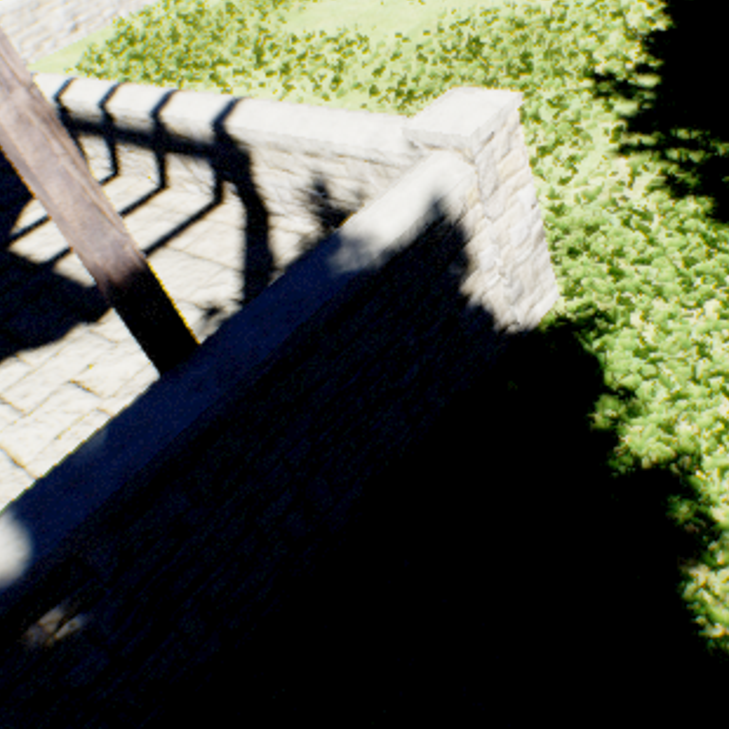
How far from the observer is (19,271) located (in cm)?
615

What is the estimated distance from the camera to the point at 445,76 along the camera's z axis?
734cm

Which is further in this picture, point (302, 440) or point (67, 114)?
point (67, 114)

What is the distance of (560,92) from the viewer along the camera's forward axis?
679 cm

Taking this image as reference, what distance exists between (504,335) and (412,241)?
1047mm

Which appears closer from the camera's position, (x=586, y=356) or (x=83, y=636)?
(x=83, y=636)

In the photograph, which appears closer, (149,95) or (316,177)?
(316,177)

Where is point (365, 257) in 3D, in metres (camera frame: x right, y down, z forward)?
(0.02, -0.48, 3.30)

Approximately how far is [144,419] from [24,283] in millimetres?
3608

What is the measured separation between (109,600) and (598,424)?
2499mm

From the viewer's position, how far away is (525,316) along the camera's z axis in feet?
14.0

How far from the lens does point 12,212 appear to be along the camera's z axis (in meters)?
7.10

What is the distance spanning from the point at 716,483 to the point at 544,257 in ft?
4.99

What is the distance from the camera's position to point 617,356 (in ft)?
14.3

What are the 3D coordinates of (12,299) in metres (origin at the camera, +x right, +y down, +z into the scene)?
(-2.51, -0.52, 5.83)

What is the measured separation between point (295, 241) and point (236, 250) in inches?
17.6

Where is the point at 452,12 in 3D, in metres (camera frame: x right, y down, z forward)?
(1.07, -4.25, 8.57)

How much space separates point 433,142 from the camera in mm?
3619

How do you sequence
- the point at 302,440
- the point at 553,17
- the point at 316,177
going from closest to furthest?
the point at 302,440 < the point at 316,177 < the point at 553,17

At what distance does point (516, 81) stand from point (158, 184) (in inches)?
136

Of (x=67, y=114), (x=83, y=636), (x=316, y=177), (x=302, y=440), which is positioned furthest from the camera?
(x=67, y=114)

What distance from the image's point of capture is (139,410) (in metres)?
2.93

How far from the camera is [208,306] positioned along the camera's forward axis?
16.1 feet
